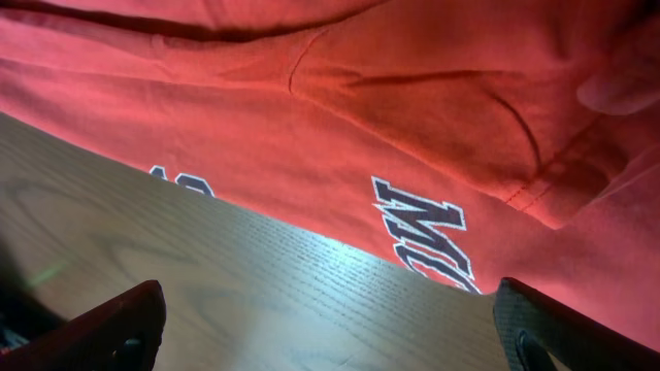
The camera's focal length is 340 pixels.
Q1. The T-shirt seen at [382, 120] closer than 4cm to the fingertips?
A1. no

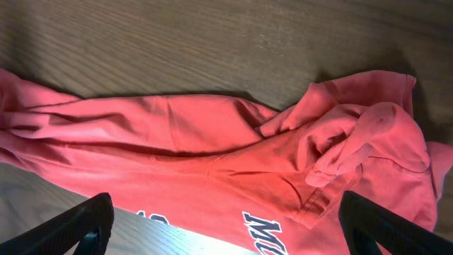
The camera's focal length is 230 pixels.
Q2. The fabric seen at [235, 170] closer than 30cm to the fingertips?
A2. yes

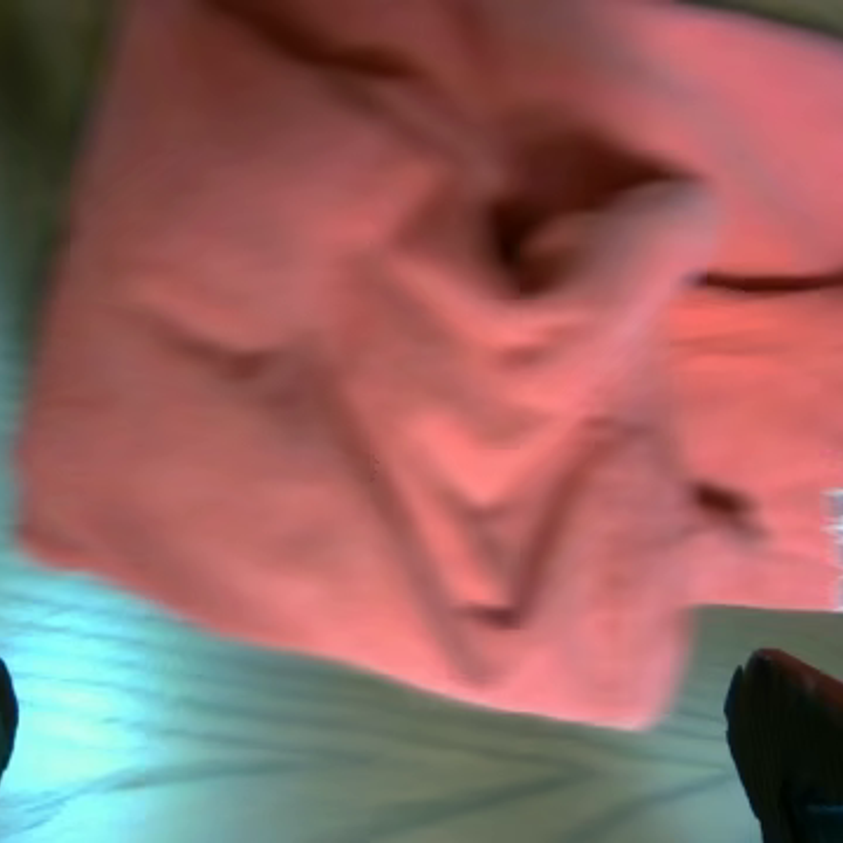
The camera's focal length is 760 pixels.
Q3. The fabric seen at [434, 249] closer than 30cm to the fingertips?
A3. yes

